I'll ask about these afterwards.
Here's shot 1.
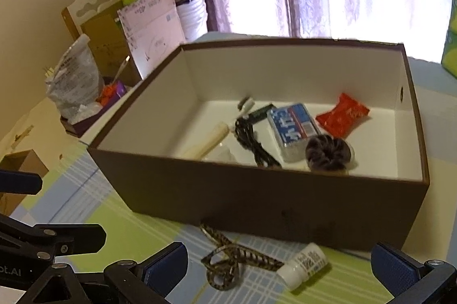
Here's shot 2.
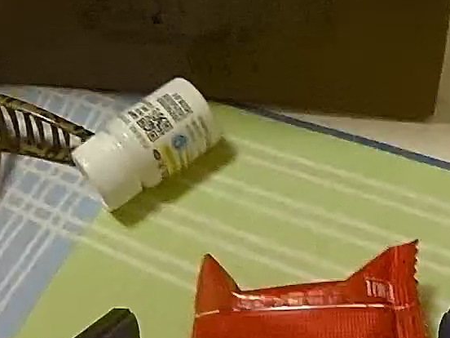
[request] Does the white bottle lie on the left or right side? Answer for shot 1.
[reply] Right.
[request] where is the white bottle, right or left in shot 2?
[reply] Left.
